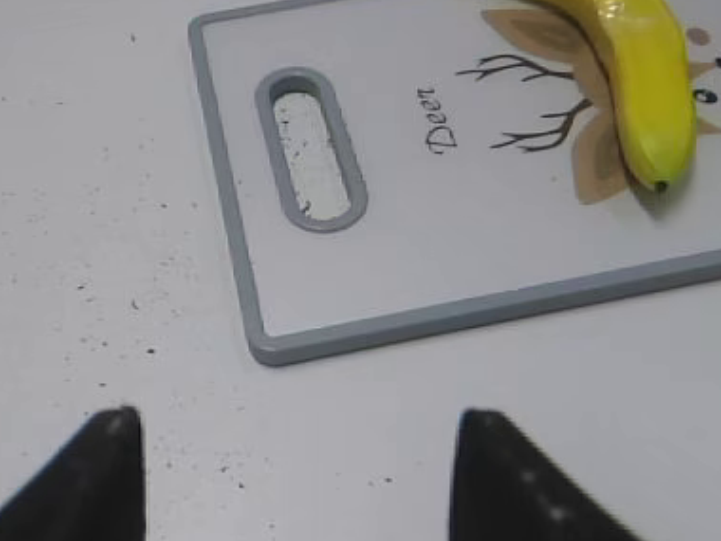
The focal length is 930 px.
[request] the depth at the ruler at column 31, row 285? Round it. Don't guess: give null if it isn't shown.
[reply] null
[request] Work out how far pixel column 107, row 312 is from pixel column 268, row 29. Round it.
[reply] 7 inches
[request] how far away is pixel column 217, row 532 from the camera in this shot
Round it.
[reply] 13 inches
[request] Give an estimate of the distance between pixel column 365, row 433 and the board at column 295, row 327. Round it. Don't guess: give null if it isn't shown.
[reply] 2 inches
